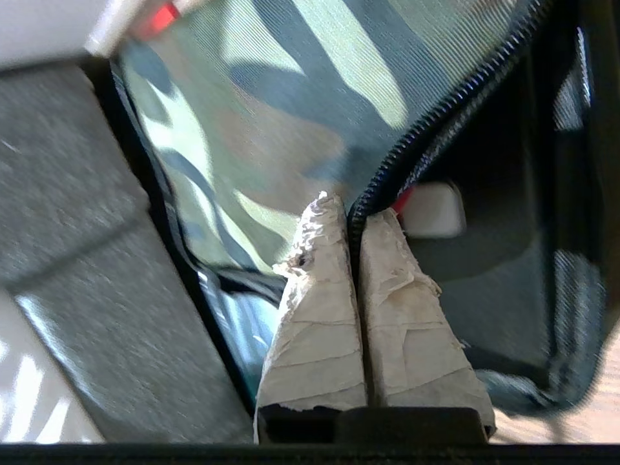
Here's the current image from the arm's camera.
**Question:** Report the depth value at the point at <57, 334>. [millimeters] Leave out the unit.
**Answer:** 598

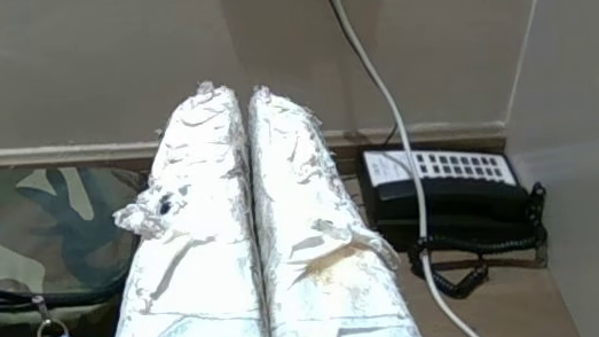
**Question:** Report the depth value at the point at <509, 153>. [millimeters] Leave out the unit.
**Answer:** 1096

